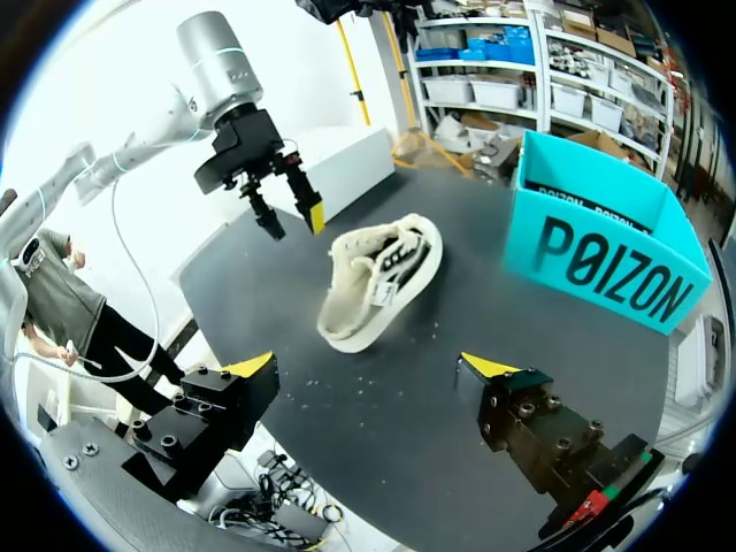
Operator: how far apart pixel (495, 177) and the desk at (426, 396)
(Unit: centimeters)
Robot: 170.4
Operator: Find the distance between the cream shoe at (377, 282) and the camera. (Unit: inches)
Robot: 12.7
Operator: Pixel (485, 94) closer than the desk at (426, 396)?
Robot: No.
